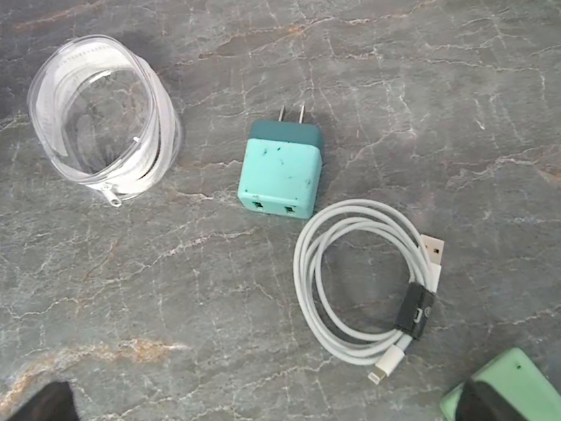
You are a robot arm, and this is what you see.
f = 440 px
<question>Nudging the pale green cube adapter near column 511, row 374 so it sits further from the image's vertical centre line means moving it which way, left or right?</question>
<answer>right</answer>
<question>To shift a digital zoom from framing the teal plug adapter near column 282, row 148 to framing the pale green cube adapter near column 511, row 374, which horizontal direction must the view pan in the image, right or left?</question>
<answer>right</answer>
